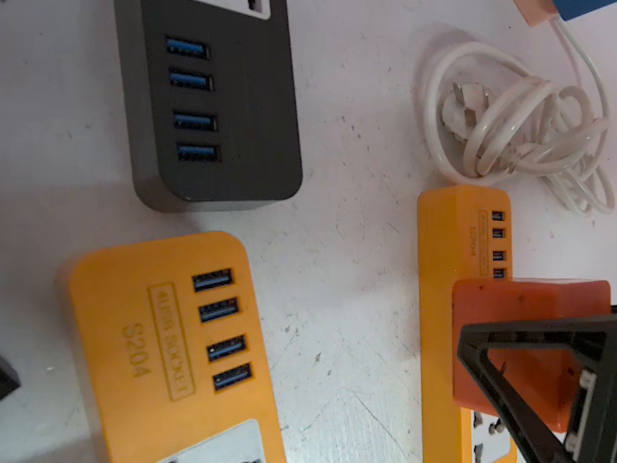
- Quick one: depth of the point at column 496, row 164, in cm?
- 27.1 centimetres
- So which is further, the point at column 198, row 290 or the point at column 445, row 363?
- the point at column 445, row 363
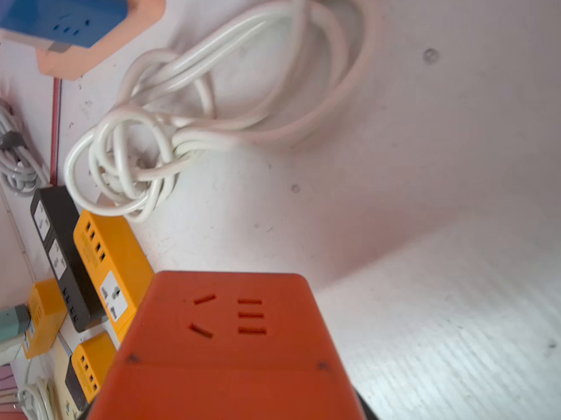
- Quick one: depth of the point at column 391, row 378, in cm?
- 15.6 centimetres
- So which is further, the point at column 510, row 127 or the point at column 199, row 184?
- the point at column 199, row 184
